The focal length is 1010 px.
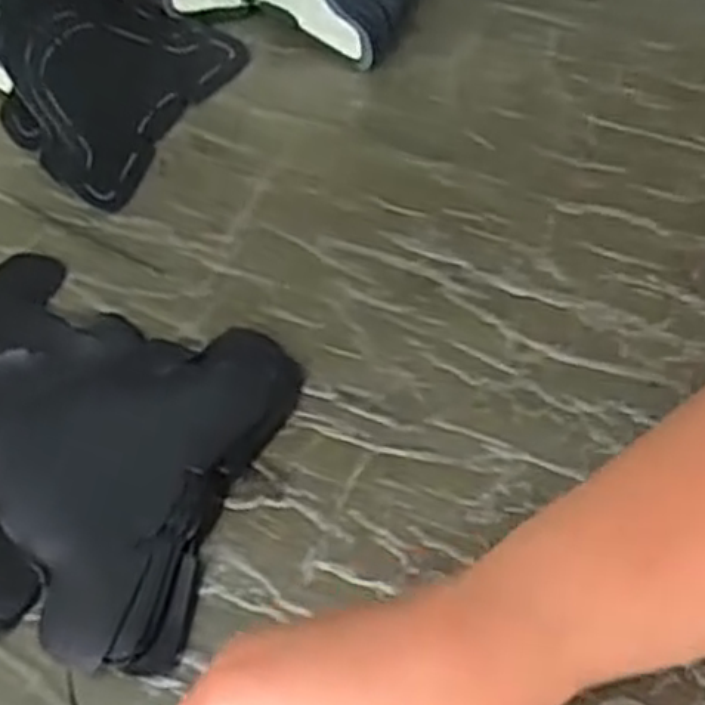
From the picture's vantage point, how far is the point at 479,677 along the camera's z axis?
0.850 ft

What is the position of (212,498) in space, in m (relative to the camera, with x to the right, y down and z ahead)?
(-0.057, 0.060, 0.420)

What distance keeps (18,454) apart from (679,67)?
395 millimetres

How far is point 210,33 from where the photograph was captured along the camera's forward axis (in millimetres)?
581

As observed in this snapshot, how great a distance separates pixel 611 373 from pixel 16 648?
0.269m

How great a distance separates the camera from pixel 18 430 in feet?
1.421

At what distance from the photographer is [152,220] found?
518mm

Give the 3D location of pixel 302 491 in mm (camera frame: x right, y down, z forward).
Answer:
(-21, 58, 424)

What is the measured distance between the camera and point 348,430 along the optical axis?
439mm

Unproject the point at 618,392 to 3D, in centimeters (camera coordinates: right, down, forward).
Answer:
(11.6, 1.7, 43.6)

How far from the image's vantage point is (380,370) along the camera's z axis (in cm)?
45.5

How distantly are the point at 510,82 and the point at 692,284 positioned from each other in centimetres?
16.2

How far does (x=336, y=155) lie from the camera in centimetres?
52.4

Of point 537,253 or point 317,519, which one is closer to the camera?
point 317,519

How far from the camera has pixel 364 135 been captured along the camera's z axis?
0.531 metres

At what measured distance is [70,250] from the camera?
20.00 inches

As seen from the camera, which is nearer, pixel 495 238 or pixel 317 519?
pixel 317 519

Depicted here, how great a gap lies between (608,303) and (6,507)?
0.275m

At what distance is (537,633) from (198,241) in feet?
0.976

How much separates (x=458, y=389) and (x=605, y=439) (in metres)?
0.067
